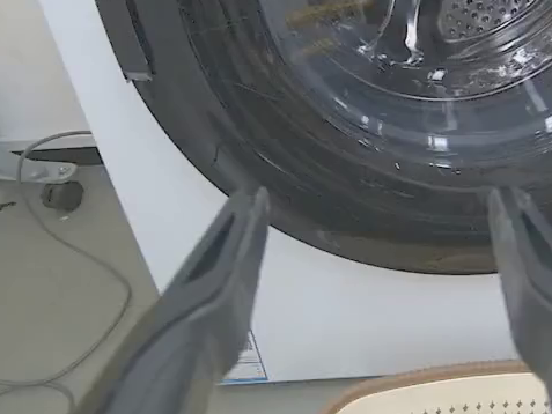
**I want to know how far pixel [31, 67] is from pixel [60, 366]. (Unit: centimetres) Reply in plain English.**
54.0 centimetres or so.

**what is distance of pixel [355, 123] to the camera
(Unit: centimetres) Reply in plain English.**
It's roughly 46.3 centimetres from the lens.

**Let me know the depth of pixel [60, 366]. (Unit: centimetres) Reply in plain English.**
That's 81.0 centimetres.

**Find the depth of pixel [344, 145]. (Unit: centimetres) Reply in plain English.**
Close to 45.4 centimetres.

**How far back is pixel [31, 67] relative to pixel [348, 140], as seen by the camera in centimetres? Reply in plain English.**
It's 61.0 centimetres deeper.

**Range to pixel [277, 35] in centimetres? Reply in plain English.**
42.5 centimetres from the camera.

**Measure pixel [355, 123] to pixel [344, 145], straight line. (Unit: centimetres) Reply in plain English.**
About 2.4 centimetres, straight-line.

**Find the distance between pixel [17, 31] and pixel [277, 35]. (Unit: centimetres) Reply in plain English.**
roughly 75.9 centimetres

